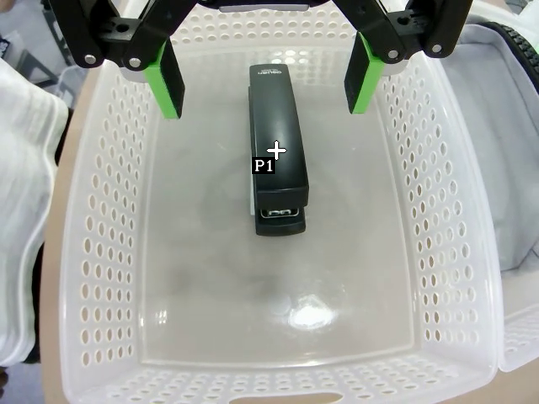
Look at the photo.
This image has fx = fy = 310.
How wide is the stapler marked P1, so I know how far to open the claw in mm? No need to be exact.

29

